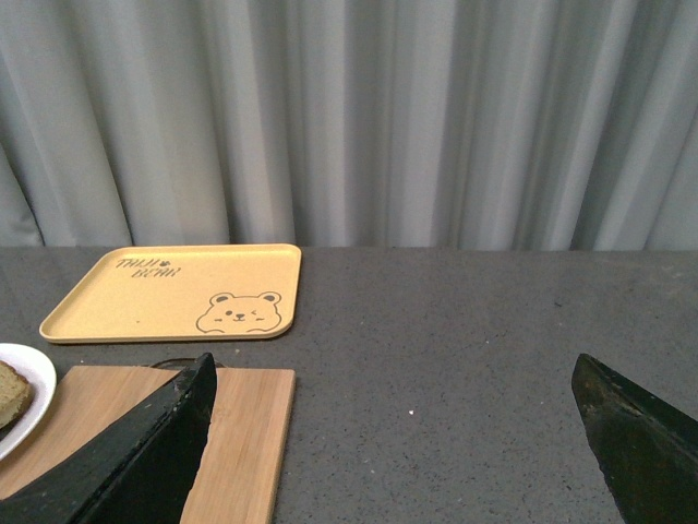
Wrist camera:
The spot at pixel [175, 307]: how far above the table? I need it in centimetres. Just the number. 0
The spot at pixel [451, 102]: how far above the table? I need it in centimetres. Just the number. 23
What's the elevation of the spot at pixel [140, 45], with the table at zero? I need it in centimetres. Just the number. 31
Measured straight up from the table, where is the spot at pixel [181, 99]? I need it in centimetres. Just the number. 24
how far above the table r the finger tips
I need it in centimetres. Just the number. 26
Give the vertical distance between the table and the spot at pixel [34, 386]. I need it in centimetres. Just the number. 2
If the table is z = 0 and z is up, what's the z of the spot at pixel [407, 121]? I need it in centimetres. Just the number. 20
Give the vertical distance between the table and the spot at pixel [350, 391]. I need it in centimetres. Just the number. 0
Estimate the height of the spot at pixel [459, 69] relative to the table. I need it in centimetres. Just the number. 28
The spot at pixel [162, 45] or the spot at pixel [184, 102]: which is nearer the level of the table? spot at pixel [184, 102]
